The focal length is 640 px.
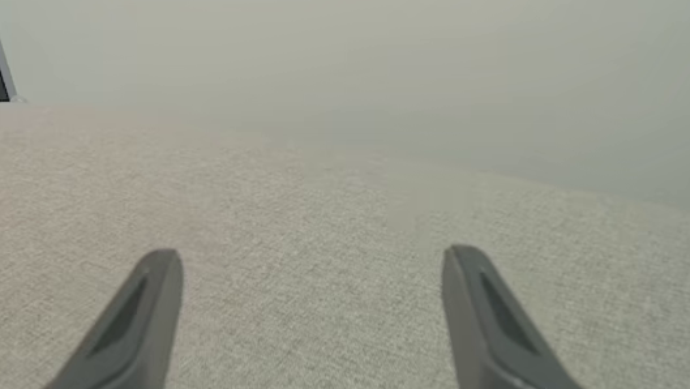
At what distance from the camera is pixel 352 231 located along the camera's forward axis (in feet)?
0.898

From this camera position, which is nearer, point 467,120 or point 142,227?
point 142,227

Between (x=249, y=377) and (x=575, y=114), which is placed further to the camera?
(x=575, y=114)

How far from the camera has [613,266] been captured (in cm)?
24.5

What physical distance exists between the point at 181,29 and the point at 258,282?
23.13 inches

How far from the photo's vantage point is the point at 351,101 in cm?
67.9

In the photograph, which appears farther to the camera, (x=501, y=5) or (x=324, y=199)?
(x=501, y=5)

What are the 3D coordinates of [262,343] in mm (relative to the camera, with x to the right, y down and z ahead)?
(-27, 48, 204)

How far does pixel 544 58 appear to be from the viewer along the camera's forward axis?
0.567 meters

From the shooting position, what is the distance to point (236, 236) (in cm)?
27.2

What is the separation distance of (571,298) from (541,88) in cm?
38.8

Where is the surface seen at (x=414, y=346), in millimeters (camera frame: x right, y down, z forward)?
(21, 47, 201)

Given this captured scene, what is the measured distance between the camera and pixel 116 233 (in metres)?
0.280

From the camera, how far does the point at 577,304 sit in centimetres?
22.1

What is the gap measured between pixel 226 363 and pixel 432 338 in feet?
0.214

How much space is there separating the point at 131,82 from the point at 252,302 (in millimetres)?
685

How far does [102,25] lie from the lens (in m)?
0.817

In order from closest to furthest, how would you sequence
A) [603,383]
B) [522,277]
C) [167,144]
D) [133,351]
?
[133,351], [603,383], [522,277], [167,144]

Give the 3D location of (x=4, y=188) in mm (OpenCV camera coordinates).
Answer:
(-187, -3, 341)

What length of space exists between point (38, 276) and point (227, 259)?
0.253 ft

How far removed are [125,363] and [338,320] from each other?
139 millimetres

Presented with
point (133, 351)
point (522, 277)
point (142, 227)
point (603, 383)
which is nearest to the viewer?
point (133, 351)

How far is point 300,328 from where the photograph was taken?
21.1 cm
